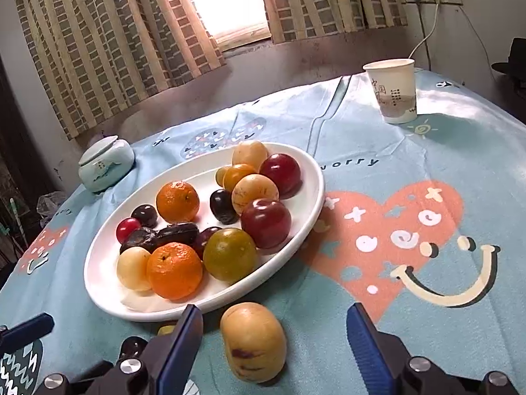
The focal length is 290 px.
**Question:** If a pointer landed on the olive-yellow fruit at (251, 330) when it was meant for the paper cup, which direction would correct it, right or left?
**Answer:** right

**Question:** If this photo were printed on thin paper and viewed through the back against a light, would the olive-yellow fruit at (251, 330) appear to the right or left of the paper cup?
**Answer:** right

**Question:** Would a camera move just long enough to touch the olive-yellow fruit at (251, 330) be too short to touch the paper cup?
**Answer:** yes

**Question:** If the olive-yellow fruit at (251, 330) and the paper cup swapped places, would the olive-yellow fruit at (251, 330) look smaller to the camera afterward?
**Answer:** yes

